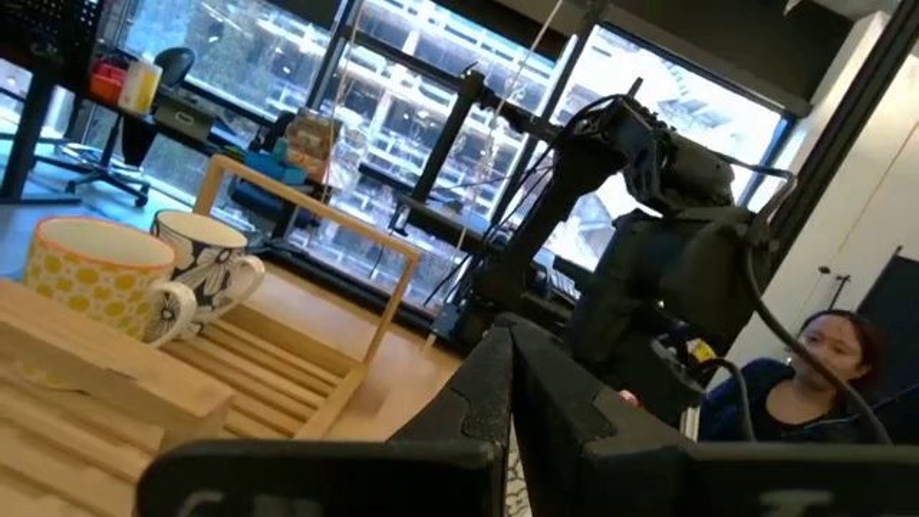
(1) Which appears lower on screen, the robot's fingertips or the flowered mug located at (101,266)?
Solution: the robot's fingertips
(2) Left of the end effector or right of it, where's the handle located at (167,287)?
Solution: left
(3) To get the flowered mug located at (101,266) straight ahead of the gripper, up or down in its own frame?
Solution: down
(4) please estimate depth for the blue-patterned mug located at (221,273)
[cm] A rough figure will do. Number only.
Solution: 45
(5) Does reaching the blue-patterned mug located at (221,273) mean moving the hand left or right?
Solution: left
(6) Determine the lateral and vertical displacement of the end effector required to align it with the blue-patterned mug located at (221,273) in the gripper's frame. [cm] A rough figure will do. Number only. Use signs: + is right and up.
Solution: -24, -11
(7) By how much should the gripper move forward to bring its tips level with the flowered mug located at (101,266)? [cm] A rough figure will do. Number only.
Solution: 19
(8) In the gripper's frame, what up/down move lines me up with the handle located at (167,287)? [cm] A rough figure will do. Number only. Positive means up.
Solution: -8
